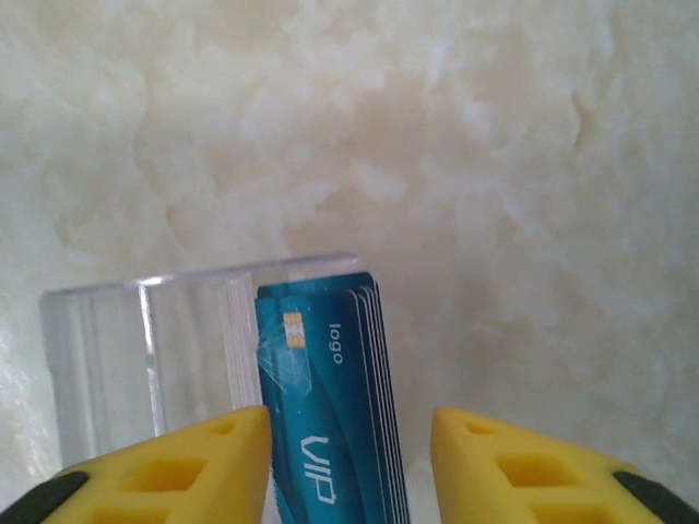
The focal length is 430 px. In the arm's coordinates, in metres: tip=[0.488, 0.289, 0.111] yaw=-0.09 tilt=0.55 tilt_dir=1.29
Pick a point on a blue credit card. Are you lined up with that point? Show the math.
Blue credit card: at (321, 354)
Going straight down, the gripper lands at: (339, 398)
Error right in the picture ≈ -0.005 m
Error up in the picture ≈ 0.013 m
Picture right, in the arm's axes = (cos(yaw), sin(yaw)) = (cos(-0.09), sin(-0.09)) = (0.996, -0.090)
Picture up, in the arm's axes = (-sin(yaw), cos(yaw)) = (0.090, 0.996)
Move = error right × picture right + error up × picture up = -0.005 × (0.996, -0.090) + 0.013 × (0.090, 0.996) = (-0.004, 0.013) m
New position = tip + move = (0.488, 0.289) + (-0.004, 0.013) = (0.484, 0.302) m
Length of the move = √((-0.004)² + 0.013²) = 0.014 m
Lined up (within 0.02 m)? 0.014 < 0.02, so yes
